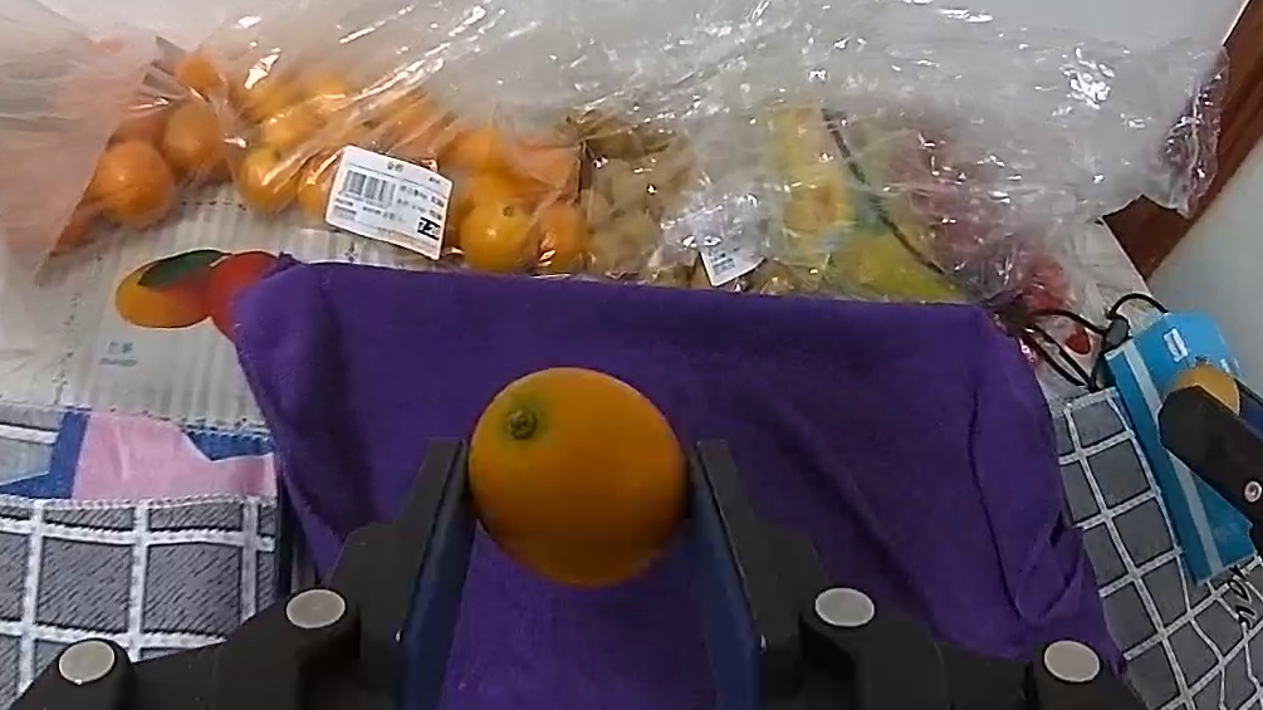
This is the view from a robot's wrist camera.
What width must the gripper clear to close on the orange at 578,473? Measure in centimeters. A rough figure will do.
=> 3 cm or so.
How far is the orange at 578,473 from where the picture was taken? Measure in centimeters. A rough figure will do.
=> Roughly 10 cm.
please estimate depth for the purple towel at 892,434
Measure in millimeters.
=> 337 mm or so.
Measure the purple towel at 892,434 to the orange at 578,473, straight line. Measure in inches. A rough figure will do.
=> approx 11 in
